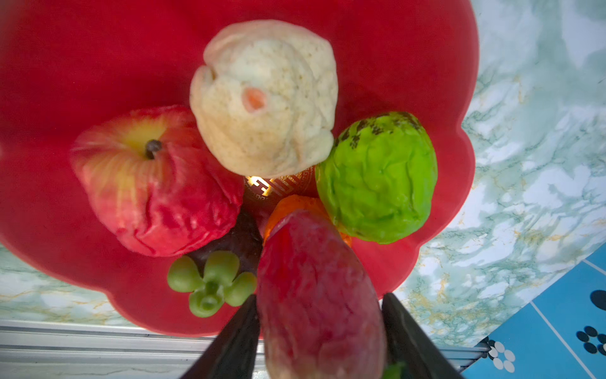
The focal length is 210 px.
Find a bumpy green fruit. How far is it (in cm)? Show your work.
Position in the image: (377, 180)
Opposite edges: (352, 124), (409, 234)
Apparent size = sqrt((409 - 352)^2 + (234 - 124)^2) = 124 px
Real size: about 6.3 cm
Depth = focal length * real size / apparent size = 210 * 6.3 / 124 = 10.7 cm
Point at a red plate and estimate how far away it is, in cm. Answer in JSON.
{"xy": [98, 65], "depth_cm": 9.4}
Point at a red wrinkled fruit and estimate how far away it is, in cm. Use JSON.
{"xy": [153, 177], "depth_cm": 8.5}
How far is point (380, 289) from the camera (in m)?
0.185
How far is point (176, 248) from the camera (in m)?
0.106
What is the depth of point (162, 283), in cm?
15.4
